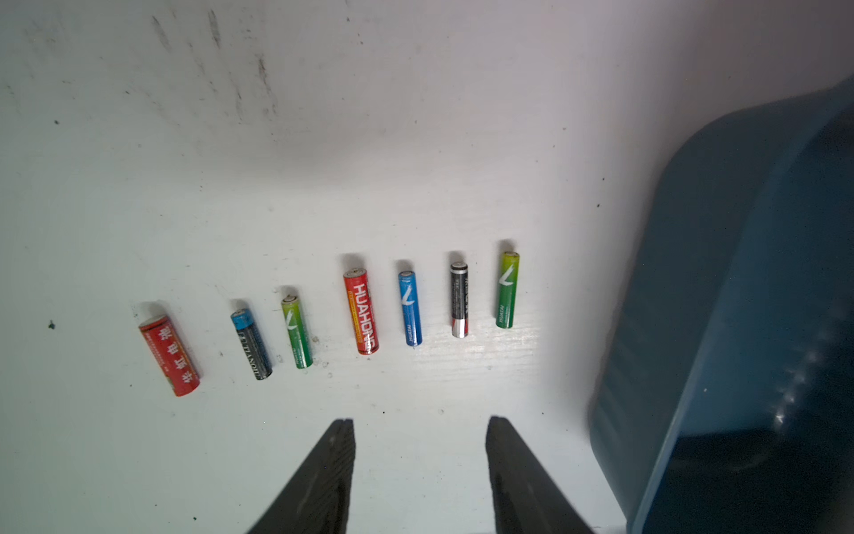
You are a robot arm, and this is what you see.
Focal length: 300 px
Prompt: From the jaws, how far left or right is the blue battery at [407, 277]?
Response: 0.009 m left

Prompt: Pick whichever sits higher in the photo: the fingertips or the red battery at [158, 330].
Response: the red battery at [158, 330]

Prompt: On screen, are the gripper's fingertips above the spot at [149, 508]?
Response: yes

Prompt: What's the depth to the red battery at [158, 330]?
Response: around 0.176 m

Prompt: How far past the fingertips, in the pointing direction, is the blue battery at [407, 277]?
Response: around 0.087 m

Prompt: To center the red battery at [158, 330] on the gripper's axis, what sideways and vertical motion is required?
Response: 0.157 m left; 0.025 m down

